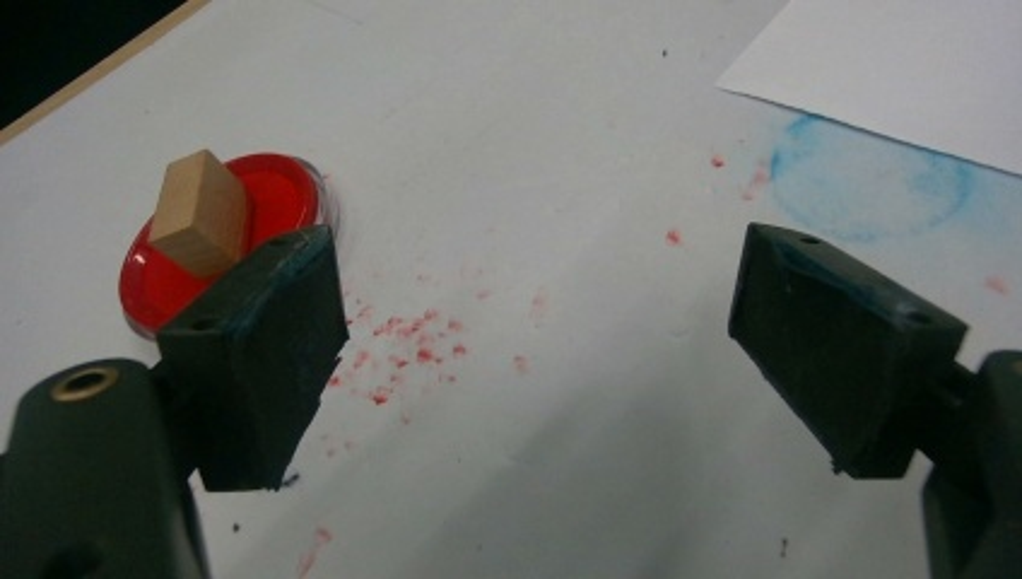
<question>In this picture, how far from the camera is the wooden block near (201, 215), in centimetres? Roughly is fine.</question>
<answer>15 centimetres</answer>
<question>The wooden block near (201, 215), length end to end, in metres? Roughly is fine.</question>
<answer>0.04 metres</answer>
